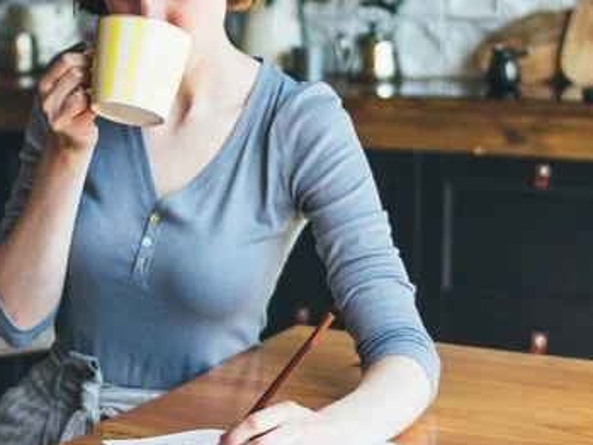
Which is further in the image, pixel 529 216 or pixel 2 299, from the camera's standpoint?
pixel 529 216

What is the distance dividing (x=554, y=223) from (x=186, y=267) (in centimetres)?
156

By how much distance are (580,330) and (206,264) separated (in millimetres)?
1589

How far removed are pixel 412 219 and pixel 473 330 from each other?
0.31 metres

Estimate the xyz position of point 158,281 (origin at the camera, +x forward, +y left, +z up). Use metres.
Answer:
(1.53, 0.17, -0.07)

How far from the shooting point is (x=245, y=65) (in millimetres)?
1643

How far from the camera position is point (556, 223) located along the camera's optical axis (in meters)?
2.88

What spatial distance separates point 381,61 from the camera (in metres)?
3.50

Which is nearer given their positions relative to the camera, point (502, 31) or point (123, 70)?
point (123, 70)

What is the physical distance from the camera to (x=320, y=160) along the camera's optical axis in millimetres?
1535

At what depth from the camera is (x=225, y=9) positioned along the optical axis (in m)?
1.57

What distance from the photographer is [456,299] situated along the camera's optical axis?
118 inches

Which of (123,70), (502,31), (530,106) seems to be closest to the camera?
(123,70)

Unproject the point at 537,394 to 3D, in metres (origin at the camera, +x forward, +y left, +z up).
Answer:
(1.38, -0.27, -0.20)

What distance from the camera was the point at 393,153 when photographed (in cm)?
300

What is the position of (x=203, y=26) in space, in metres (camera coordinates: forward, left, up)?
(1.51, 0.12, 0.25)

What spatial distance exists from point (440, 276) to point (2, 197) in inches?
51.0

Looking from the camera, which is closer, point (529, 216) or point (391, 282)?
point (391, 282)

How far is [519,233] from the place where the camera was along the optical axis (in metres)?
2.92

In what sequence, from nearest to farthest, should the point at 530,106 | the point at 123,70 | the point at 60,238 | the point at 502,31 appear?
the point at 123,70 → the point at 60,238 → the point at 530,106 → the point at 502,31

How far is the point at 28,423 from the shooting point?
1548 mm

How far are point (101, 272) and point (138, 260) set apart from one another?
0.05 m

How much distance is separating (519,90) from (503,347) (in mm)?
649
